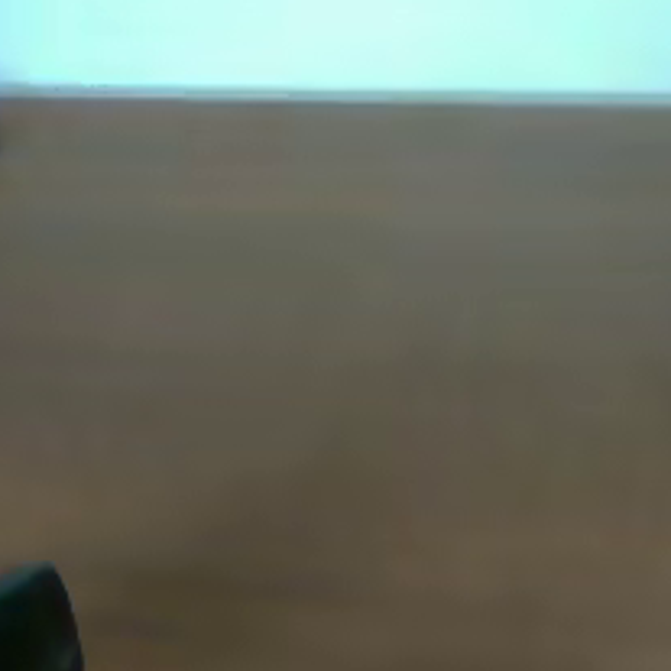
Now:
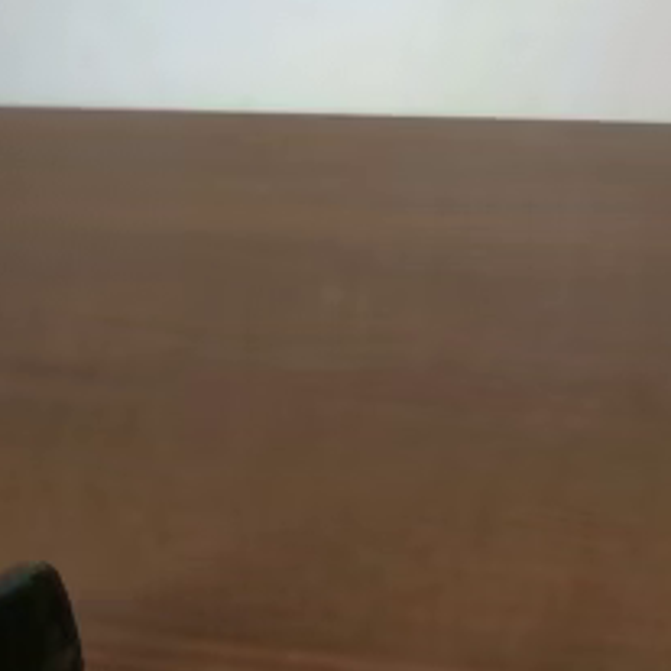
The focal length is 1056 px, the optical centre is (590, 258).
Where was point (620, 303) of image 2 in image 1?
[646, 289]
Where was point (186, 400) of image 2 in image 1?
[253, 388]
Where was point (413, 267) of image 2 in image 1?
[453, 254]
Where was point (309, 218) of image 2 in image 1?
[354, 205]
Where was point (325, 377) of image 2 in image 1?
[377, 365]
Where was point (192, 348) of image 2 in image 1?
[255, 337]
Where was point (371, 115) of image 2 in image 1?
[406, 95]
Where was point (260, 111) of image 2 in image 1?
[301, 92]
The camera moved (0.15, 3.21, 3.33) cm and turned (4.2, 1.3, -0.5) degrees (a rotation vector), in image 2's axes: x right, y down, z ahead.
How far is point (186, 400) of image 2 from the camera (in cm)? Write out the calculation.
Match in image 1: (253, 388)
Lens distortion: small
Without the rotation = (253, 388) rotated by (-4.2, -1.3, 0.5) degrees = (221, 466)
Parallax in y = 466 − 400 = 66 px
Pixels from centre = 466 − 258 = 208 px
Depth = (focal length × move down − pixels from centre × move ahead) ÷ parallax = (1056 × 3.21 − 208 × 3.33) ÷ 66 = (3389.76 − 692.64) ÷ 66 = 2697.12 ÷ 66 = 40.9 cm
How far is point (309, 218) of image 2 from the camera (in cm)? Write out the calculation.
Match in image 1: (354, 205)
Lens distortion: small
Without the rotation = (354, 205) rotated by (-4.2, -1.3, 0.5) degrees = (329, 280)
Parallax in y = 280 − 218 = 62 px
Pixels from centre = 280 − 258 = 22 px
Depth = (focal length × move down − pixels from centre × move ahead) ÷ parallax = (1056 × 3.21 − 22 × 3.33) ÷ 62 = (3389.76 − 73.26) ÷ 62 = 3316.5 ÷ 62 = 53.5 cm
